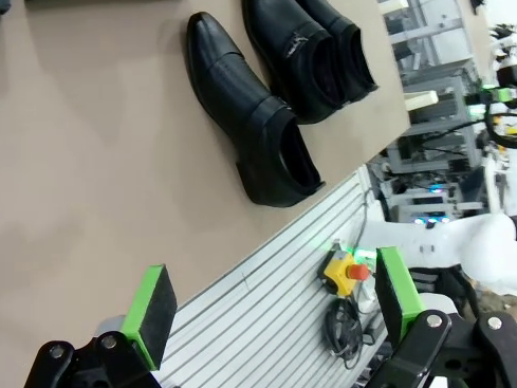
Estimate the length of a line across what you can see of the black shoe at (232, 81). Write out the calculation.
Real size ≈ 27.0 cm
Edge pixels: (197, 14), (296, 202)
Size in the image = √((296 − 197)² + (202 − 14)²) = 212 px
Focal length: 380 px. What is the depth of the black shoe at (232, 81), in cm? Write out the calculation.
Distance = focal length × real size / size in the image = 380 × 27.0 / 212 = 48.4 cm
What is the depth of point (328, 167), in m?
0.683
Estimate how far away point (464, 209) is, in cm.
246.6
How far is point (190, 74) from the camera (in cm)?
47.3
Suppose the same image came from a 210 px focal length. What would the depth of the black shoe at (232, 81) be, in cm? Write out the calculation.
Distance = focal length × real size / size in the image = 210 × 27.0 / 212 = 26.7 cm
